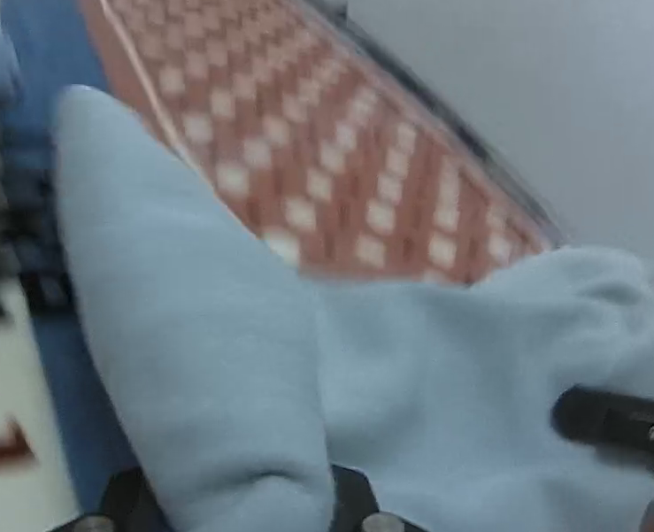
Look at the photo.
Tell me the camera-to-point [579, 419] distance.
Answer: 18.4 centimeters.
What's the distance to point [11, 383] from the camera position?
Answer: 17.4 centimeters.
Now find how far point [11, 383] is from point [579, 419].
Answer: 21.4 centimeters.
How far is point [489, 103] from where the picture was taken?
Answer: 176.8 centimeters.
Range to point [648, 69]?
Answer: 130.4 centimeters.
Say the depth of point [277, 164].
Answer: 34.6 centimeters.
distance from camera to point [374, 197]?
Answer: 36.3 centimeters.
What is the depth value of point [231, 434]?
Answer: 8.8 centimeters.
